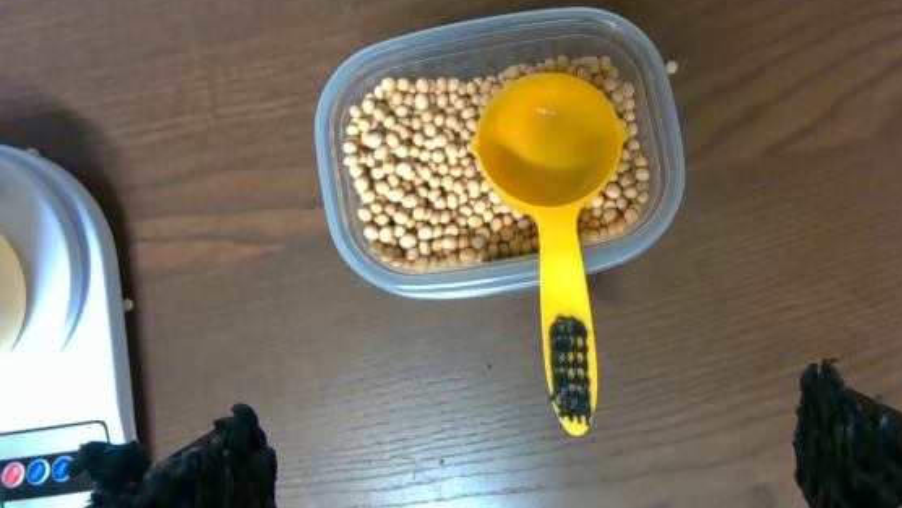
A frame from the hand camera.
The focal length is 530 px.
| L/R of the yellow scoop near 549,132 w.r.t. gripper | right |
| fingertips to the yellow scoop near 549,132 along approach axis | 178 millimeters |
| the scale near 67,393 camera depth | 284 millimeters |
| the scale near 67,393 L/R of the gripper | left |
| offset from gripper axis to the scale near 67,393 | 245 millimeters to the left, 117 millimeters down |
